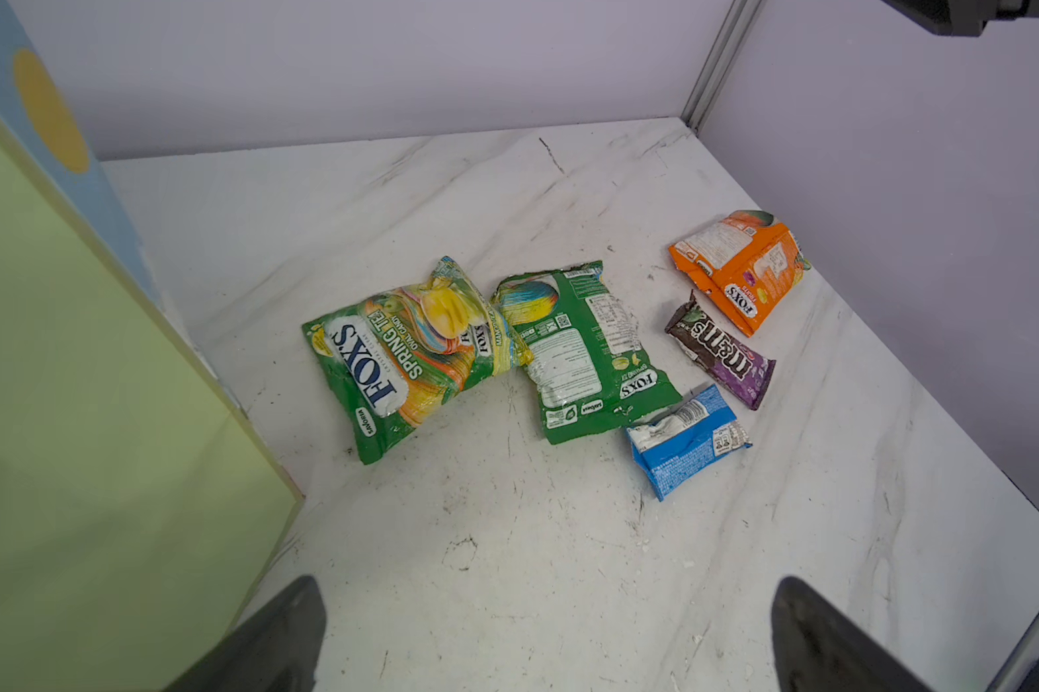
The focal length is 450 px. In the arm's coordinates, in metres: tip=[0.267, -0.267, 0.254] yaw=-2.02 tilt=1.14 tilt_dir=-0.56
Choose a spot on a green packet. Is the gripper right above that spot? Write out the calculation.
Green packet: pixel (600, 384)
Going straight down, the gripper lands at: (456, 682)
Offset right in the picture ≈ 0.096 m
Offset up in the picture ≈ 0.196 m
Picture right, in the arm's axes = (cos(yaw), sin(yaw)) = (cos(-2.02), sin(-2.02)) = (-0.434, -0.901)
Picture up, in the arm's axes = (-sin(yaw), cos(yaw)) = (0.901, -0.434)
Move = offset right * picture right + offset up * picture up = 0.096 * (-0.434, -0.901) + 0.196 * (0.901, -0.434) = (0.135, -0.172) m
New position = tip + move = (0.267, -0.267) + (0.135, -0.172) = (0.402, -0.439) m
Length of the move = sqrt(0.135^2 + (-0.172)^2) = 0.219 m
Lined up (within 0.02 m)? 0.219 >= 0.02, so no
